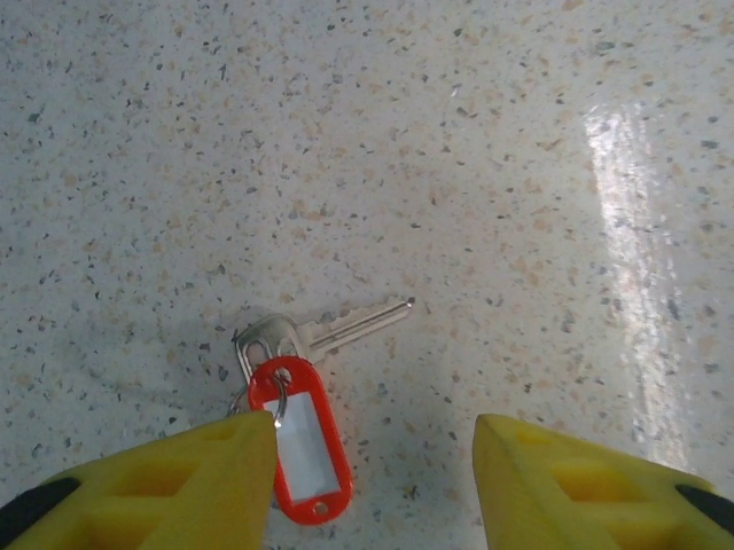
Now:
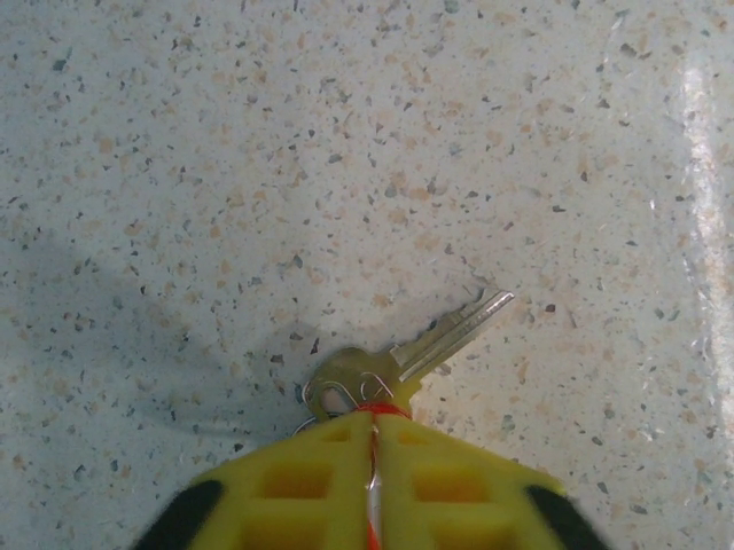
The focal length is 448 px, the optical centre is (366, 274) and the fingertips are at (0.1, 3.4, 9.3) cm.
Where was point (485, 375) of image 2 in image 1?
[364, 353]
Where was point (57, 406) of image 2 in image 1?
[20, 394]
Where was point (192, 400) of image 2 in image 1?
[135, 383]
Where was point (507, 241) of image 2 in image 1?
[379, 250]
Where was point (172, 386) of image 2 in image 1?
[119, 373]
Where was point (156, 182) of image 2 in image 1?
[110, 209]
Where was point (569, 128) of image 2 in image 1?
[422, 167]
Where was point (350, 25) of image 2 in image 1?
[263, 91]
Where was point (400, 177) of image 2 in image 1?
[300, 203]
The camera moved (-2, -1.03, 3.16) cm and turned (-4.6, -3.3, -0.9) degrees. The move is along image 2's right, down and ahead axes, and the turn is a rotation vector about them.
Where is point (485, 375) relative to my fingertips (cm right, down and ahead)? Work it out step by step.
In image 1: (364, 353)
Lens distortion: small
Without the rotation = (364, 353) rotated by (4.6, 3.3, 0.9) degrees = (389, 317)
Disparity in x = 389 - 485 = -96 px
Pixels from centre = 389 - 366 = 23 px
Depth = (focal length × move right - pixels from centre × move ahead) / disparity = (448 × (-2) - 23 × 3.16) / (-96) = (-896 - 72.68) / (-96) = -968.68 / (-96) = 10.1 cm
Right of the camera = (x - centre x) × depth / focal length = (485 - 366) × 10.1 / 448 = 2.7 cm
Down from the camera = (y - centre y) × depth / focal length = (375 - 274) × 10.1 / 448 = 2.3 cm
Offset = (right, down, depth) - fingertips = (2.7, 2.3, 10.1) - (0.1, 3.4, 9.3) = (2.6, -1.1, 0.8) cm
Between the fingers? maybe
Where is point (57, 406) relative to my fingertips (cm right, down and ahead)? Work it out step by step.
In image 1: (20, 394)
Lens distortion: small
Without the rotation = (20, 394) rotated by (4.6, 3.3, 0.9) degrees = (63, 347)
Disparity in y = 347 - 406 = -59 px
Pixels from centre = 347 - 274 = 73 px
Depth = (focal length × move down - pixels from centre × move ahead) / disparity = (448 × (-1.03) - 73 × 3.16) / (-59) = (-461.44 - 230.68) / (-59) = -692.12 / (-59) = 11.7 cm
Right of the camera = (x - centre x) × depth / focal length = (57 - 366) × 11.7 / 448 = -8.1 cm
Down from the camera = (y - centre y) × depth / focal length = (406 - 274) × 11.7 / 448 = 3.4 cm
Offset = (right, down, depth) - fingertips = (-8.1, 3.4, 11.7) - (0.1, 3.4, 9.3) = (-8.2, 0.0, 2.4) cm
Between the fingers? no
